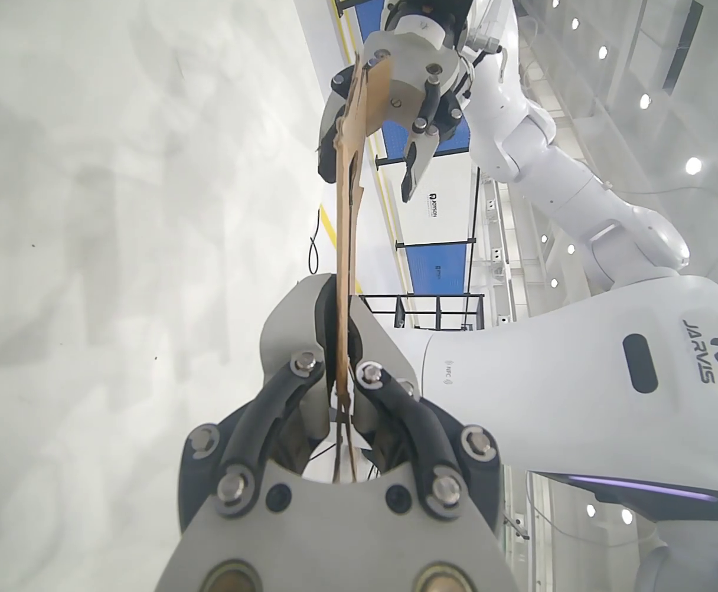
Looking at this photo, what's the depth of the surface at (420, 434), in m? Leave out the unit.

0.070

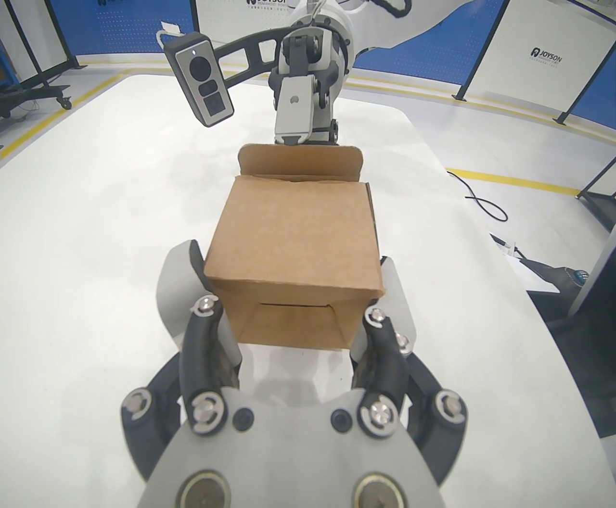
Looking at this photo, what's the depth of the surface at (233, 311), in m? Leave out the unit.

0.120

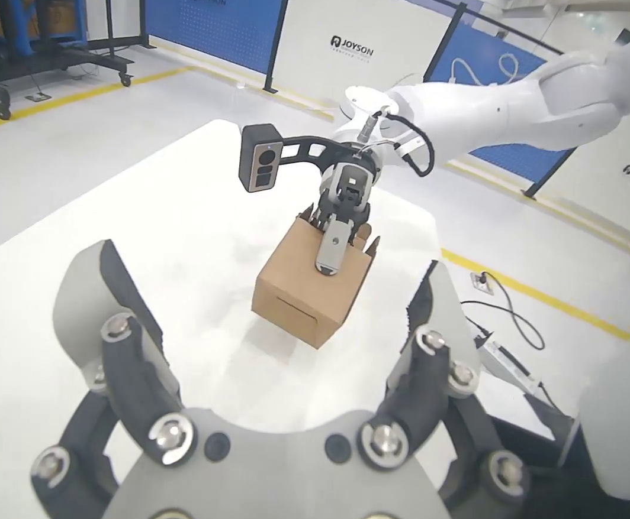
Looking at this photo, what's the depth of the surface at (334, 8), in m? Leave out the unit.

2.352

